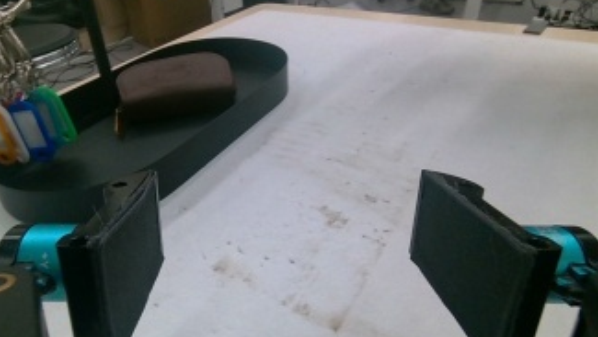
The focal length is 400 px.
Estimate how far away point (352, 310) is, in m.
0.193
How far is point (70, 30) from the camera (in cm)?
108.9
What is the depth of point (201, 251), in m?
0.232
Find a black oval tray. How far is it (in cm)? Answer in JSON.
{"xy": [50, 192], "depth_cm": 23.7}
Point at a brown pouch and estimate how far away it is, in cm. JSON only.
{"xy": [179, 87], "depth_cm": 35.5}
